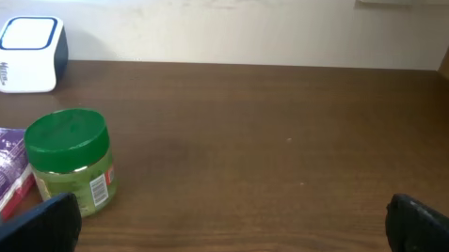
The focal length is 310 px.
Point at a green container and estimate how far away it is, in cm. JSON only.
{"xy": [66, 139], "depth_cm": 25.6}
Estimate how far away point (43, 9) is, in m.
0.553
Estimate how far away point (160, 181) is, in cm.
33.3
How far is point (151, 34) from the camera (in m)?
0.597
